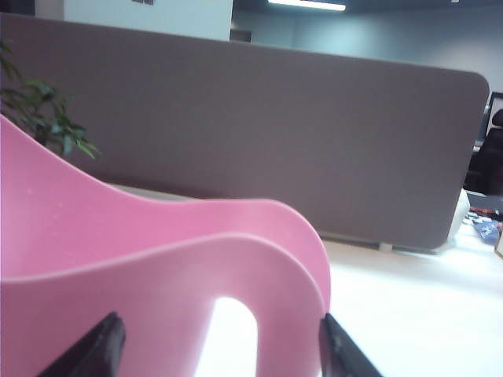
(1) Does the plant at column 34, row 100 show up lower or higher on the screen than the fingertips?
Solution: Higher
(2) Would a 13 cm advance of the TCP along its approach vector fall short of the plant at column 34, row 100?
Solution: Yes
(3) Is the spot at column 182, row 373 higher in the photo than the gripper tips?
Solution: No
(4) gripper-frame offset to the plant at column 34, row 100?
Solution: Left by 242 mm, down by 43 mm, forward by 320 mm
